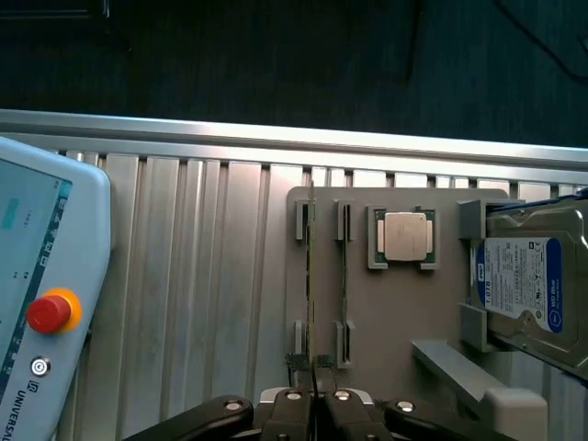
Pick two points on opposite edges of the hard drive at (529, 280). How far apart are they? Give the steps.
Actual size ≈ 10.2 cm
Opposite edges: (529, 204), (529, 353)
Apparent size = 353 − 204 = 149 px
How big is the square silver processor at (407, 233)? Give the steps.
Actual size ≈ 4.3 cm
Opposite edges: (407, 212), (407, 260)
Apparent size = 260 − 212 = 48 px
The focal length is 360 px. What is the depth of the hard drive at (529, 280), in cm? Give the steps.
Depth = focal length × actual size ÷ apparent size = 360 × 10.2 ÷ 149 = 24.6 cm
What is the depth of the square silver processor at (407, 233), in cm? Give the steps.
Depth = focal length × actual size ÷ apparent size = 360 × 4.3 ÷ 48 = 32.2 cm
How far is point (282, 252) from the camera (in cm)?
34.2
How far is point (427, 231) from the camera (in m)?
0.32
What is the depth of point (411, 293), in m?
0.33
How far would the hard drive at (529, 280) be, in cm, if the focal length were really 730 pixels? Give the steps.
Depth = focal length × actual size ÷ apparent size = 730 × 10.2 ÷ 149 = 50.0 cm
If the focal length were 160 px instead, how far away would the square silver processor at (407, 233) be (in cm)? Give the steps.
Depth = focal length × actual size ÷ apparent size = 160 × 4.3 ÷ 48 = 14.3 cm
